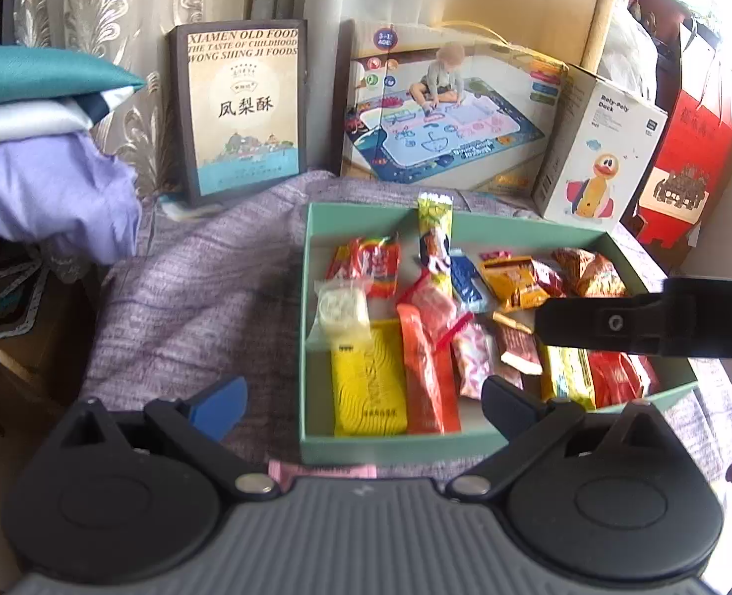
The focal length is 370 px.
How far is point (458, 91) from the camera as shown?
0.424 meters

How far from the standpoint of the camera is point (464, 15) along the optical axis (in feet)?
1.277

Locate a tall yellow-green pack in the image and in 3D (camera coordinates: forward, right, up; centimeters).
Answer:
[435, 233], at (35.2, 6.8, 6.2)

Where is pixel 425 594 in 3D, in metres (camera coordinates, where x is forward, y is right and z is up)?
(0.038, 0.008, -0.040)

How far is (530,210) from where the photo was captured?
0.520 m

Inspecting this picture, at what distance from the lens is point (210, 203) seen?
42.8cm

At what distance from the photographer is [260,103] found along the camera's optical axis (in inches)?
15.68

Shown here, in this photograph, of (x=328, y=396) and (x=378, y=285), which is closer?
(x=328, y=396)

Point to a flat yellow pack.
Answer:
(368, 386)

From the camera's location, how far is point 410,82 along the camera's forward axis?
41.2 cm

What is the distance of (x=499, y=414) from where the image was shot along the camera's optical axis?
0.116 m

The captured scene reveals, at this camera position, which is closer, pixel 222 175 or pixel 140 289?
pixel 140 289

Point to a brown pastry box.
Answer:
(244, 114)

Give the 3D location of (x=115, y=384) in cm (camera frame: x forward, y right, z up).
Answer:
(23.5, -19.5, -6.9)

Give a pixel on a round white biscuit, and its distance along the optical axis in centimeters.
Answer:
(341, 312), 28.8 centimeters

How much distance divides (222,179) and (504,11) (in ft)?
1.519

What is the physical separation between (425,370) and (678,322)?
0.203 m

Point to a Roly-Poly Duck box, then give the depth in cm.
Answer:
(601, 148), 41.3 cm

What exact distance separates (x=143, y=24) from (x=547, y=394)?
1.812 ft

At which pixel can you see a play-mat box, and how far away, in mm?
(448, 114), 447 mm

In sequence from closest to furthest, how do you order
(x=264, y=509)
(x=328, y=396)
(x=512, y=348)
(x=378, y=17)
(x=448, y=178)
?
(x=264, y=509), (x=328, y=396), (x=512, y=348), (x=378, y=17), (x=448, y=178)

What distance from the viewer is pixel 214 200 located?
0.428 m

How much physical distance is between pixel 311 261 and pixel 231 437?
19.6cm
